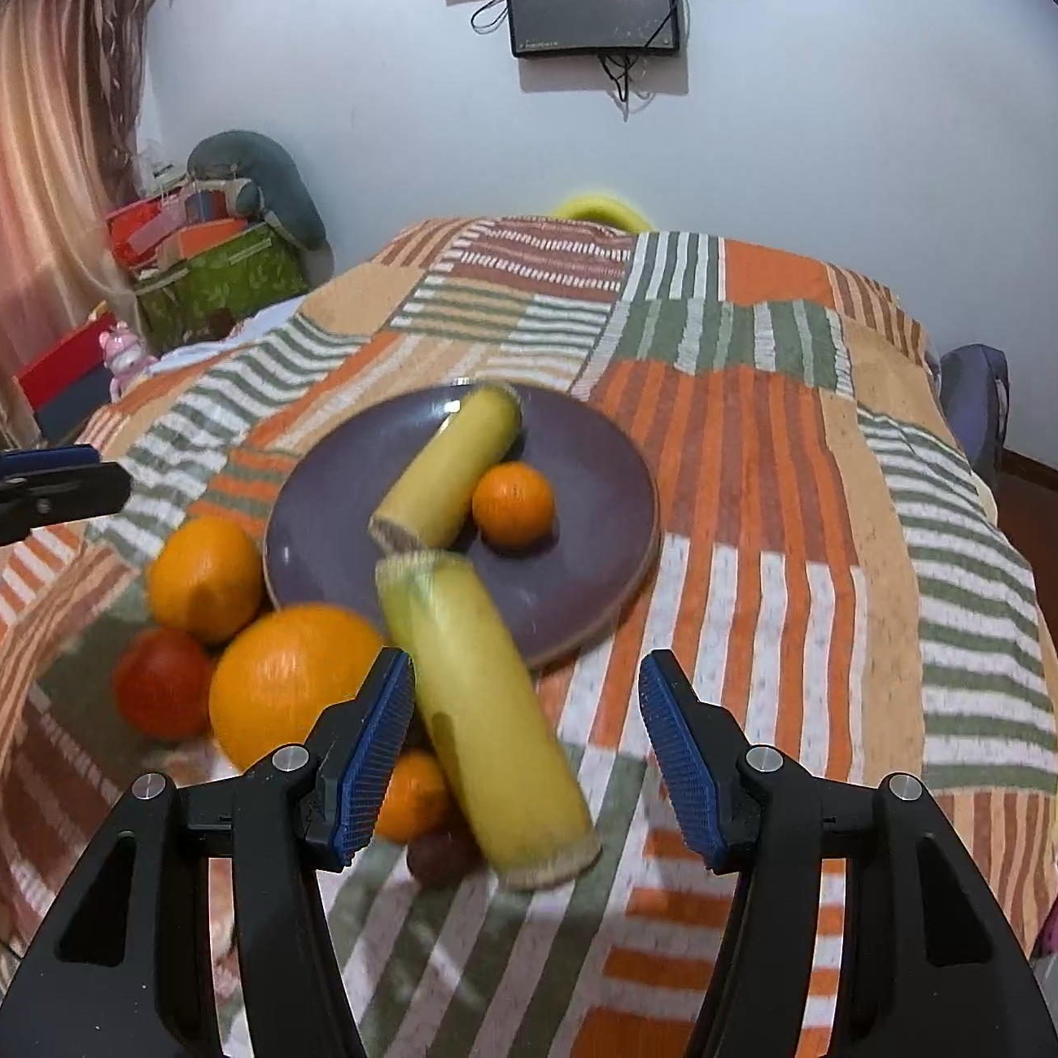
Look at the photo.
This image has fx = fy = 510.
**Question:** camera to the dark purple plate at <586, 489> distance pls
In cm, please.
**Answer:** Close to 24.9 cm.

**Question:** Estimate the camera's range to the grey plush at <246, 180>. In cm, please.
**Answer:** Around 107.3 cm.

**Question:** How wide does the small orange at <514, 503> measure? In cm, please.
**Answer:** About 3.7 cm across.

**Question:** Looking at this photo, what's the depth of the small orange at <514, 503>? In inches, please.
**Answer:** The small orange at <514, 503> sits about 8.6 in away.

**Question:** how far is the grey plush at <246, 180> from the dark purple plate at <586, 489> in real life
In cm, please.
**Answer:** It's about 161.8 cm.

